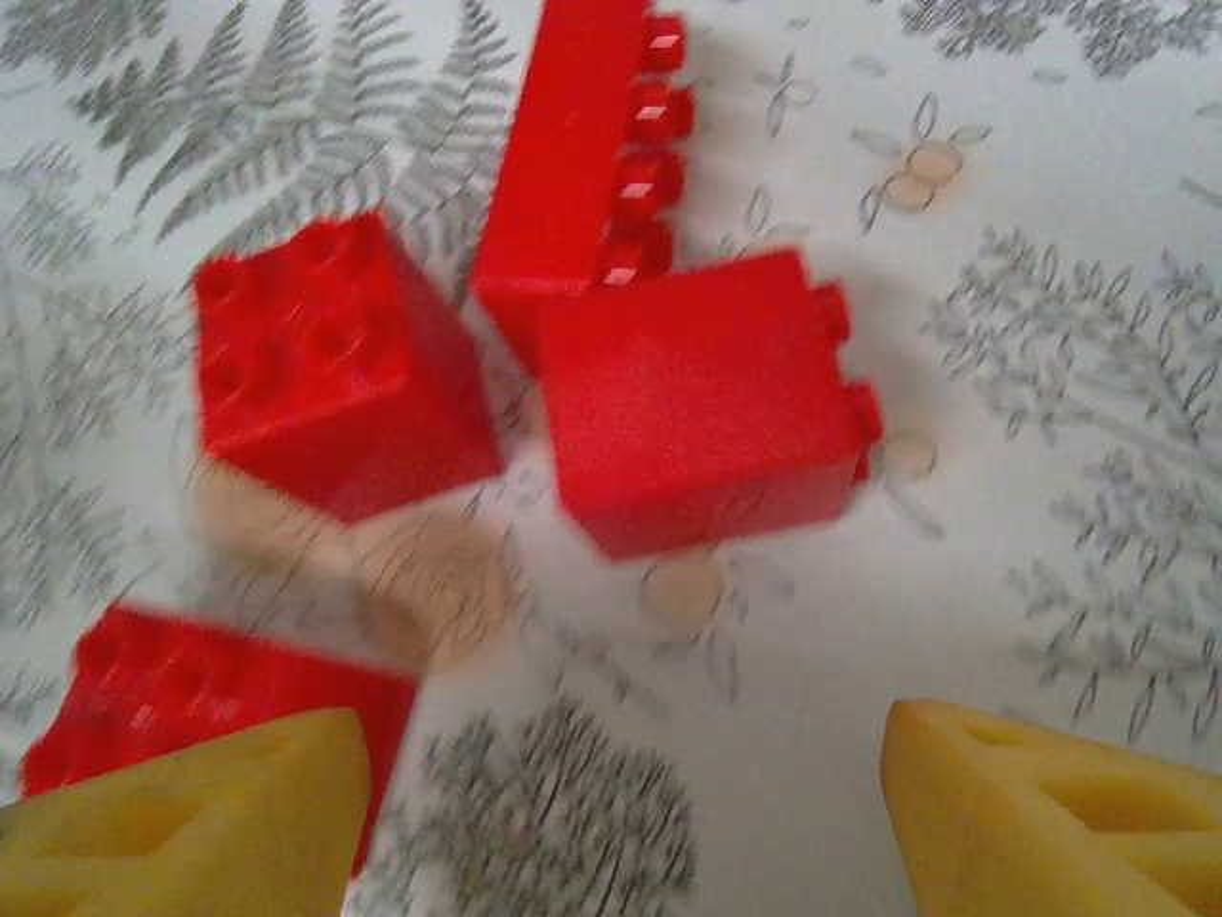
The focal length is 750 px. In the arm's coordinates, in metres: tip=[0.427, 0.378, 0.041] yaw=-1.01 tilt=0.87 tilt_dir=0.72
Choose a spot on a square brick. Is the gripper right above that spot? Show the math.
Square brick: pixel (335, 365)
Going straight down, the gripper lands at: (651, 749)
Error right in the picture ≈ -0.034 m
Error up in the picture ≈ 0.047 m
Picture right, in the arm's axes = (cos(yaw), sin(yaw)) = (cos(-1.01), sin(-1.01)) = (0.532, -0.847)
Picture up, in the arm's axes = (-sin(yaw), cos(yaw)) = (0.847, 0.532)
Move = error right × picture right + error up × picture up = -0.034 × (0.532, -0.847) + 0.047 × (0.847, 0.532) = (0.022, 0.054) m
Goal = tip + move = (0.427, 0.378) + (0.022, 0.054) = (0.449, 0.432) m
Length of the move = √(0.022² + 0.054²) = 0.058 m
Lined up (within 0.02 m)? 0.058 ≥ 0.02, so no
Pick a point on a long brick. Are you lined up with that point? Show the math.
Long brick: pixel (575, 172)
Going straight down, the gripper lands at: (651, 749)
Error right in the picture ≈ -0.003 m
Error up in the picture ≈ 0.081 m
Picture right, in the arm's axes = (cos(yaw), sin(yaw)) = (cos(-1.01), sin(-1.01)) = (0.532, -0.847)
Picture up, in the arm's axes = (-sin(yaw), cos(yaw)) = (0.847, 0.532)
Move = error right × picture right + error up × picture up = -0.003 × (0.532, -0.847) + 0.081 × (0.847, 0.532) = (0.067, 0.046) m
Goal = tip + move = (0.427, 0.378) + (0.067, 0.046) = (0.494, 0.424) m
Length of the move = √(0.067² + 0.046²) = 0.081 m
Lined up (within 0.02 m)? 0.081 ≥ 0.02, so no
